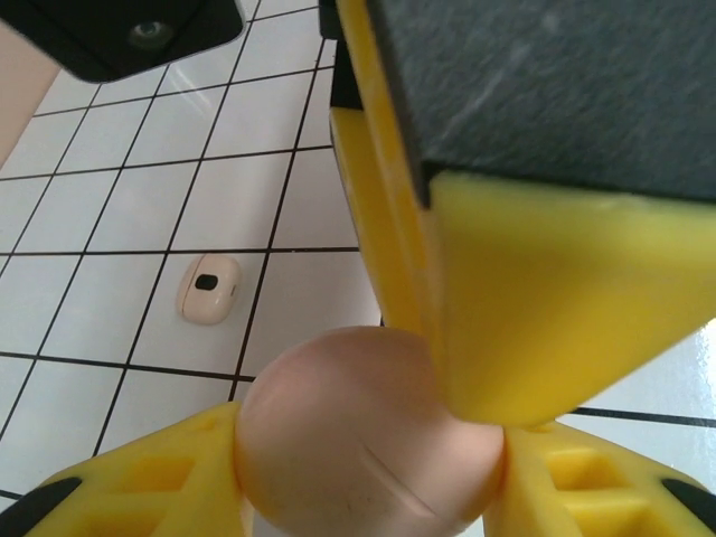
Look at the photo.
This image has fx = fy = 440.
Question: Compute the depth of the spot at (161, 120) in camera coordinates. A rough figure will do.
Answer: About 47 cm.

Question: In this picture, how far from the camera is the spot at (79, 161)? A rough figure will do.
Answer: About 48 cm.

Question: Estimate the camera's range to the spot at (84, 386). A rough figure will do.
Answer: About 34 cm.

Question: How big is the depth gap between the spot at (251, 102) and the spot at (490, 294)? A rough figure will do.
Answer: About 39 cm.

